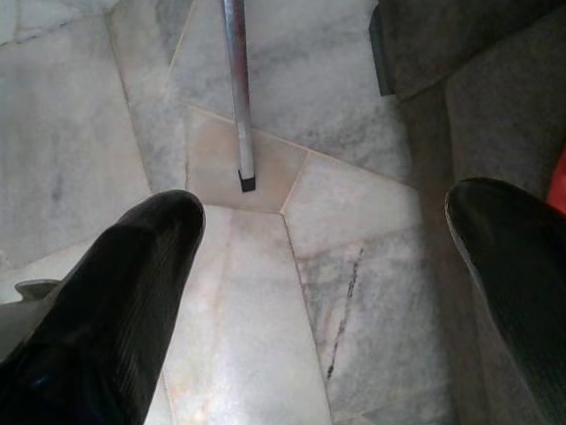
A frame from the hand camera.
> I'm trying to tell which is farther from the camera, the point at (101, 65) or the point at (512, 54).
The point at (101, 65).
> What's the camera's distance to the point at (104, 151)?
58.4 centimetres.
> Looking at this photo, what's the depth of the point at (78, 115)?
57.8 centimetres.
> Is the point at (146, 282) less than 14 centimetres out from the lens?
Yep.
